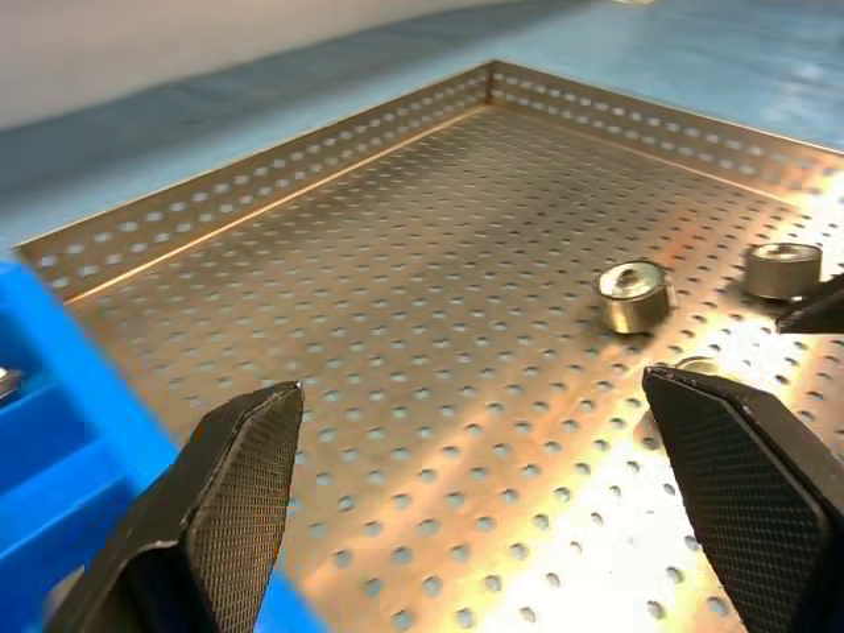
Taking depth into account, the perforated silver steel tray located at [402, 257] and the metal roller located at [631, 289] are five inches apart.
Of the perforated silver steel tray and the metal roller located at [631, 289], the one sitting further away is the perforated silver steel tray.
